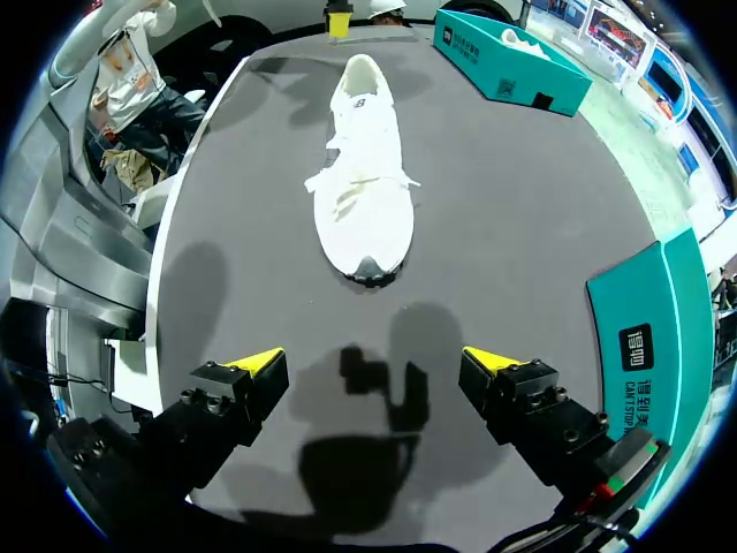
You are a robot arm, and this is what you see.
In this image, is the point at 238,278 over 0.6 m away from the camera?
No
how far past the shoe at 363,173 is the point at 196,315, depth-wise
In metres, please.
0.043 m.
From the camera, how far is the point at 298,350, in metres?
0.234 m.
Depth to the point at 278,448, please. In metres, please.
Close to 0.194 m.
